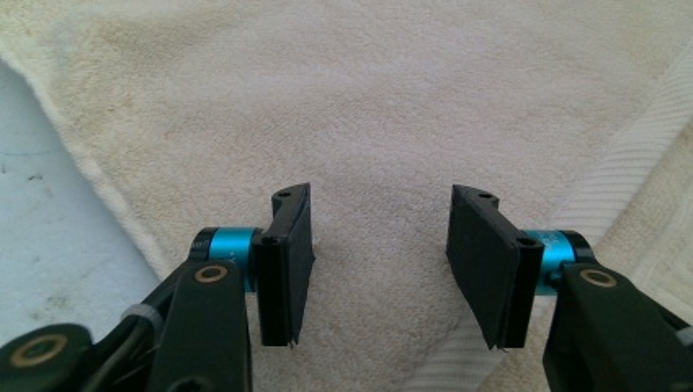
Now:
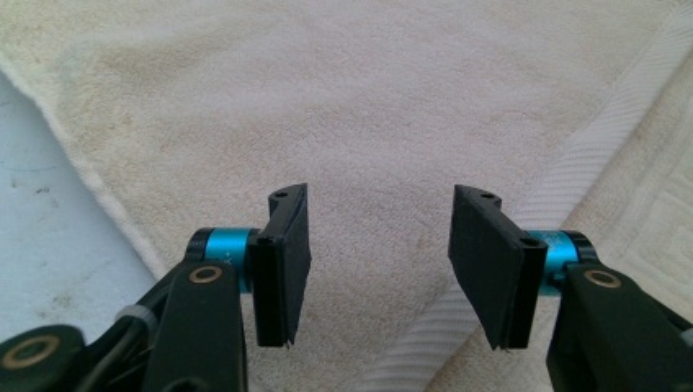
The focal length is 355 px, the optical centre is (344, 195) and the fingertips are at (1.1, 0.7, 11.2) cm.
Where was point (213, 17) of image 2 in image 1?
out of view
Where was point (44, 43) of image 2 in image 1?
[36, 13]
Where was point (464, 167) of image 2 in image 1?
[500, 166]
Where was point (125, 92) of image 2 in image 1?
[125, 71]
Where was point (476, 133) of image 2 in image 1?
[511, 128]
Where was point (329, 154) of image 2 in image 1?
[351, 147]
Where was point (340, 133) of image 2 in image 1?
[363, 124]
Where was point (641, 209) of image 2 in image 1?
[689, 218]
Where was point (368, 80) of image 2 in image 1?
[393, 67]
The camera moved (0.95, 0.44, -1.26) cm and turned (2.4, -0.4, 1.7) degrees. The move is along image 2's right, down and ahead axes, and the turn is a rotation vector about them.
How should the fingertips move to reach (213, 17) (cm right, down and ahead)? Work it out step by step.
Match in image 1: out of view, so can't triangulate
Depth by eye ≈ 20.7 cm
Right of the camera = (x − centre x) × depth ÷ focal length = (213 − 344) × 20.7 ÷ 355 = -7.6 cm
Down from the camera = (y − centre y) × depth ÷ focal length = (17 − 195) × 20.7 ÷ 355 = -10.4 cm
From the fingertips = (right, down, depth) − fingertips = (-7.6, -10.4, 20.7) − (1.1, 0.7, 11.2) = (-8.7, -11.1, 9.5) cm
Would closing now pinch that exact spot? no
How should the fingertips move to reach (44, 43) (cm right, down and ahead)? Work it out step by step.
Match in image 1: (36, 13)
Lens distortion: small
Corrected for the turn = (36, 13) rotated by (-2.4, 0.4, -1.7) degrees = (41, 41)
Disparity in x = 41 − 44 = -3 px, too small to triangulate
Depth by eye ≈ 19.7 cm
Right of the camera ≈ -16.8 cm
Down from the camera ≈ -8.5 cm
From the fingertips = (right, down, depth) − fingertips = (-16.8, -8.5, 19.7) − (1.1, 0.7, 11.2) = (-17.9, -9.2, 8.5) cm
Would closing now pinch that exact spot? no
